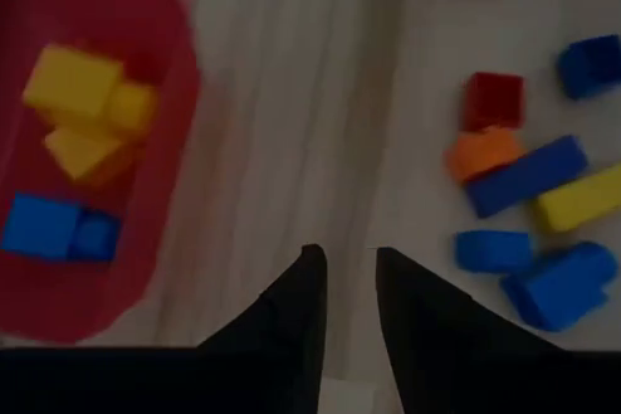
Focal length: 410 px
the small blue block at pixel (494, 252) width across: 0.024 meters
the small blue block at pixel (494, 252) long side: 0.043 meters
